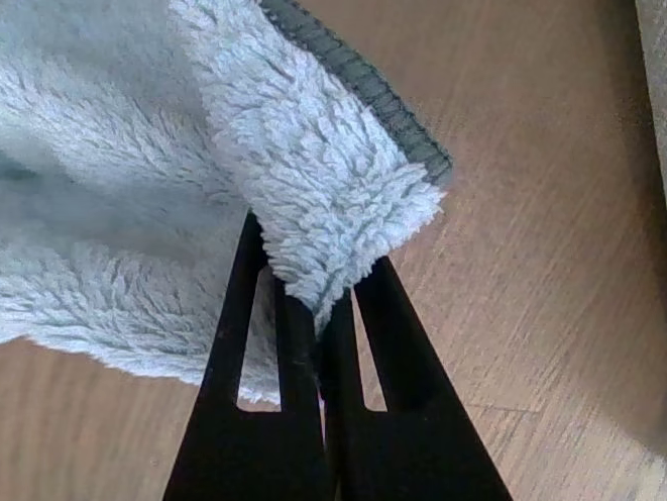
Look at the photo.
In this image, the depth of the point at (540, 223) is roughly 34.9 cm.
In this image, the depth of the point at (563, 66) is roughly 33.1 cm.
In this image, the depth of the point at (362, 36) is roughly 26.9 cm.
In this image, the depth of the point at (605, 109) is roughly 35.0 cm.
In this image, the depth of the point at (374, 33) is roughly 27.2 cm.
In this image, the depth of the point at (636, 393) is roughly 40.3 cm.
